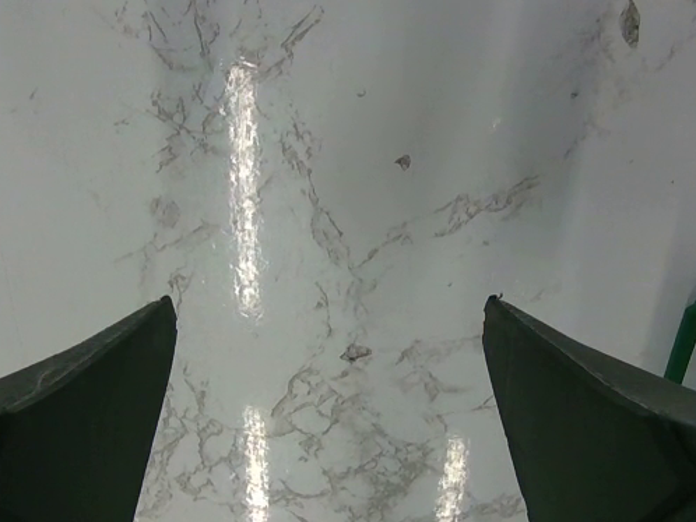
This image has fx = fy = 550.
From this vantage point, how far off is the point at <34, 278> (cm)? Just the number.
23.9

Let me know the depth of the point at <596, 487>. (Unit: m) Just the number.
0.089

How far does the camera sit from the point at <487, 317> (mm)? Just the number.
149

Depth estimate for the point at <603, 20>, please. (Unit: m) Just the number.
0.164

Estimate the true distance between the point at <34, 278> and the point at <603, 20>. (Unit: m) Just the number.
0.244

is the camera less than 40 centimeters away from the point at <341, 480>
yep

